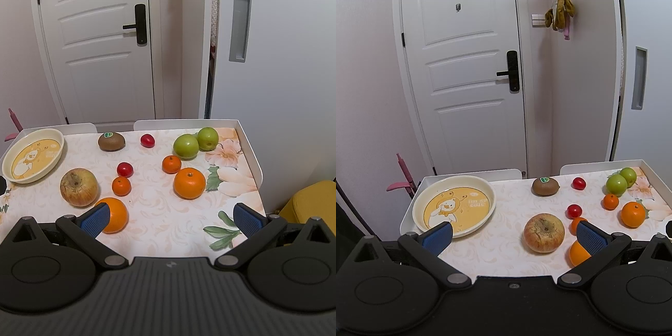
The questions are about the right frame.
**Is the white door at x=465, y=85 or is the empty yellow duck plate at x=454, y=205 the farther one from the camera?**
Looks like the white door.

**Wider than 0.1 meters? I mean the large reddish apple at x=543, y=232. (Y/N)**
N

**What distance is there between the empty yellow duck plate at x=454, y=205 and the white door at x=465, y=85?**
About 0.952 meters.

